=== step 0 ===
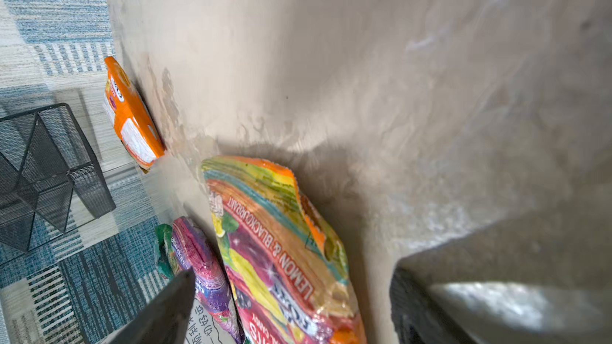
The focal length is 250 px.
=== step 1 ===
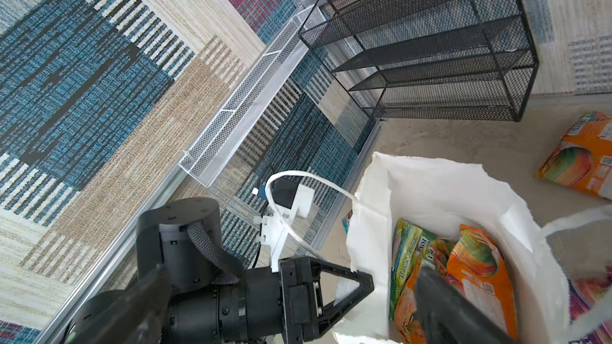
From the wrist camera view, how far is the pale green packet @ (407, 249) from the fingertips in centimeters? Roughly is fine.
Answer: 34 centimetres
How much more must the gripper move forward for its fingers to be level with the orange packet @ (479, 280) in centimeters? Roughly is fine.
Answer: 13 centimetres
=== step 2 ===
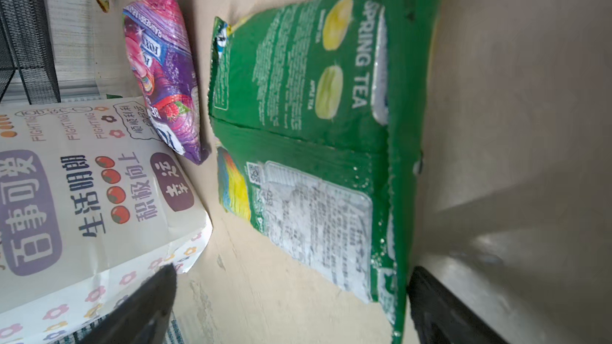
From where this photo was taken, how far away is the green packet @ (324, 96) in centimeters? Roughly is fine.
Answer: 9 centimetres
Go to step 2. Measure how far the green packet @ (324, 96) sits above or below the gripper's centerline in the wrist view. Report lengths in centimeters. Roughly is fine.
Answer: 6 centimetres up
